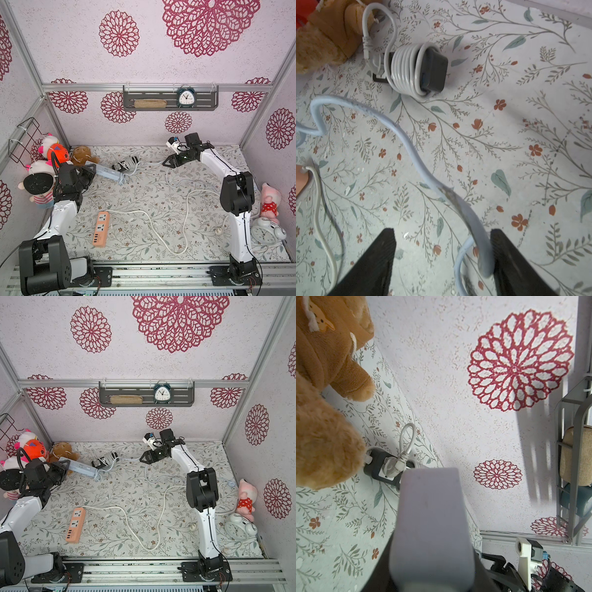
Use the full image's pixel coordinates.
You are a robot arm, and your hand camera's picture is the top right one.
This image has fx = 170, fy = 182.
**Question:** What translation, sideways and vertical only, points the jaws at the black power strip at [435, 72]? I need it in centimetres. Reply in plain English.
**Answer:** Roughly 1.1 cm left and 7.0 cm up.

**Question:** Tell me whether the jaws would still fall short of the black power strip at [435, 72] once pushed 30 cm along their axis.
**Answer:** nope

